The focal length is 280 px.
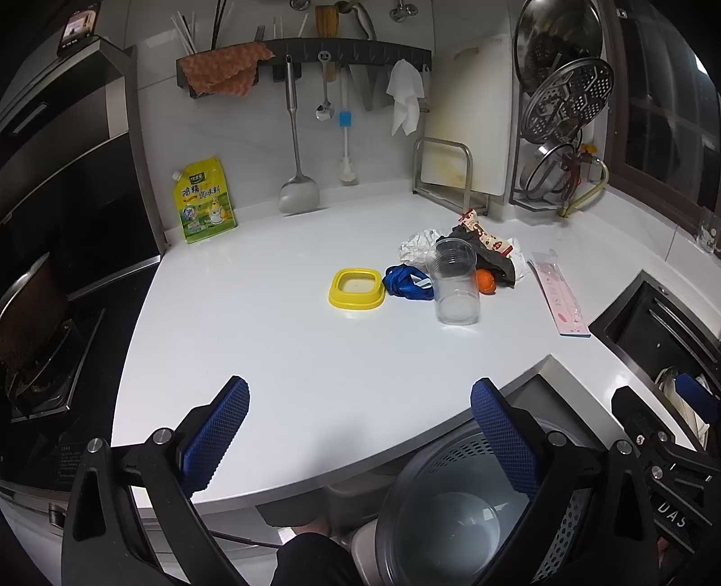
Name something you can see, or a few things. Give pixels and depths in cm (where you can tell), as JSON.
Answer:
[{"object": "blue crumpled wrapper", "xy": [405, 281], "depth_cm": 33.8}, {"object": "clear plastic cup", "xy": [455, 281]}, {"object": "stove", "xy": [40, 360]}, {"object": "white countertop", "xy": [270, 342], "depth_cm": 29.2}, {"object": "orange fruit", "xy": [485, 280], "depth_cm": 33.9}, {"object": "yellow square lid", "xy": [358, 288], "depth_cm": 36.3}]

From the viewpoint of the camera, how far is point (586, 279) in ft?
1.237

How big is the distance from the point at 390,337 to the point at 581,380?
0.740ft

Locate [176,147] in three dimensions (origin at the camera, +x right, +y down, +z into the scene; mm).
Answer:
(-404, -339, 435)

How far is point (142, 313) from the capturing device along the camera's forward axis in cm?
33.6

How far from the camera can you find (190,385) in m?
0.239

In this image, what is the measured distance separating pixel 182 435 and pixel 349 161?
0.677 m

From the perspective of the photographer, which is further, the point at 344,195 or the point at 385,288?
the point at 344,195

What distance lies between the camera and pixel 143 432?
0.608 ft

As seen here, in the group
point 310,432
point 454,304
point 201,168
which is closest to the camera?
point 310,432

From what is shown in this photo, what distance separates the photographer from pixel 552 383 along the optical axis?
0.261 metres

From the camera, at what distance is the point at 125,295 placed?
1.287 feet

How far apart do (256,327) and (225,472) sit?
177mm

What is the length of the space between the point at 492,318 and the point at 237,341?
0.305 m

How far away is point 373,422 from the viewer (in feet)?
0.703

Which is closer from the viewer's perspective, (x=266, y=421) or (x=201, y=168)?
(x=266, y=421)

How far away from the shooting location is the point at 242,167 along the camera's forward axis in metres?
0.533

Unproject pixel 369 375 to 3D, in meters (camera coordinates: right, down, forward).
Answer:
(0.009, 0.069, 0.255)
